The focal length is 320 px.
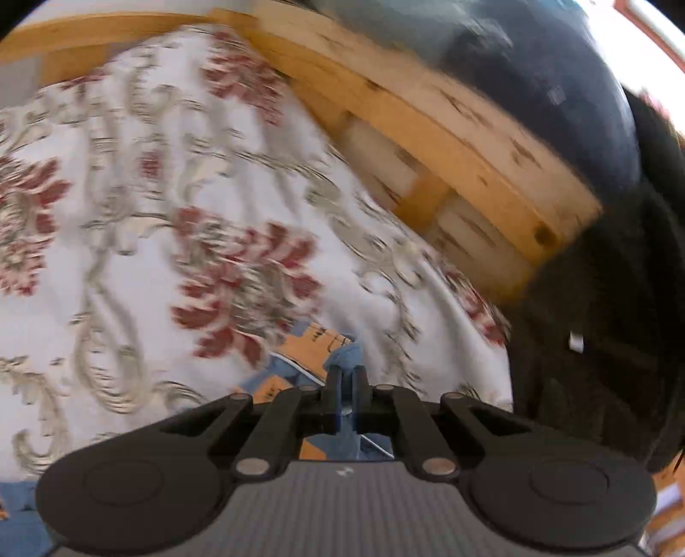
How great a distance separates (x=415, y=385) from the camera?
26.8cm

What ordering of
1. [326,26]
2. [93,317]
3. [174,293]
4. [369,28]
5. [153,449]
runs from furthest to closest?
[326,26] > [369,28] > [174,293] > [93,317] > [153,449]

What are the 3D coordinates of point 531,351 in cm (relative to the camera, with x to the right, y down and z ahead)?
(17.1, 5.0, 25.6)

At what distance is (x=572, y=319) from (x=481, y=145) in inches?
9.27

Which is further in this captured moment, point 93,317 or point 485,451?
point 93,317

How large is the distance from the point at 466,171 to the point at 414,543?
15.41 inches

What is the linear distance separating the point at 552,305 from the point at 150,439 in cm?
32.1

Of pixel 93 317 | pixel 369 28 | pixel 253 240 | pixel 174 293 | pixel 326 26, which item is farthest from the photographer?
pixel 326 26

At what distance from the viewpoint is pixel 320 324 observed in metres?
0.276

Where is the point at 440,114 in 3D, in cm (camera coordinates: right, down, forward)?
(12.2, -23.7, 35.1)

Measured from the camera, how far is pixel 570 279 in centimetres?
26.3

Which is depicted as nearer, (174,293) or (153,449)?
(153,449)

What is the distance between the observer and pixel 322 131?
1.293ft

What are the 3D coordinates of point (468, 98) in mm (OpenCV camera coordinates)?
(157, -257, 332)

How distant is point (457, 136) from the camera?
0.348 metres

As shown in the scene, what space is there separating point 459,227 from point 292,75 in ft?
1.170

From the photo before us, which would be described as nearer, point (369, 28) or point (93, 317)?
point (93, 317)

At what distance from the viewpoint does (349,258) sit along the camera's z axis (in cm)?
28.9

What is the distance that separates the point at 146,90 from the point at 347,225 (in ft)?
1.000

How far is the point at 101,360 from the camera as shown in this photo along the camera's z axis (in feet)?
0.624

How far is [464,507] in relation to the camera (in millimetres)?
47

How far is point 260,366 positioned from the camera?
25.2 cm

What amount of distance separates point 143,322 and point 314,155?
0.281m
